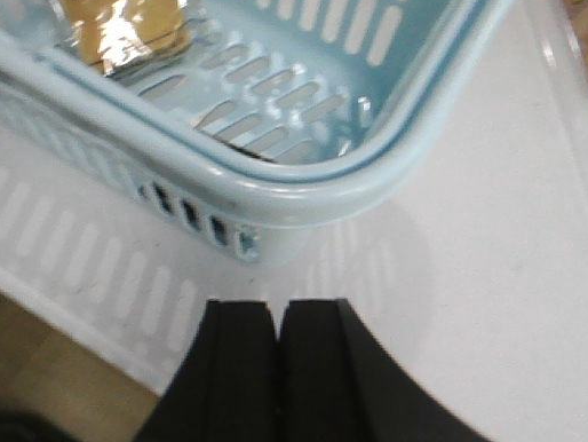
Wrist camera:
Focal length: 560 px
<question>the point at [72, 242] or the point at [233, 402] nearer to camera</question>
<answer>Of the point at [72, 242] and the point at [233, 402], the camera is closer to the point at [233, 402].</answer>
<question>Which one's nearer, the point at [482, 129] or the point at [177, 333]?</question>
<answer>Depth-wise, of the point at [482, 129] and the point at [177, 333], the nearer is the point at [177, 333].</answer>
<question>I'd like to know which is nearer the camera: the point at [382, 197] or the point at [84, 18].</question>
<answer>For the point at [382, 197] versus the point at [84, 18], closer to the camera is the point at [382, 197].</answer>
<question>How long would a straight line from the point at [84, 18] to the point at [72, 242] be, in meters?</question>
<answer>The real-world distance between the point at [84, 18] and the point at [72, 242] is approximately 0.144 m.</answer>
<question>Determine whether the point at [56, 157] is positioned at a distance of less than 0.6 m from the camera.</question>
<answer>Yes</answer>
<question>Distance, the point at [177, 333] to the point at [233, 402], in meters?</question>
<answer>As the crow flies, the point at [177, 333] to the point at [233, 402] is 0.278 m.</answer>
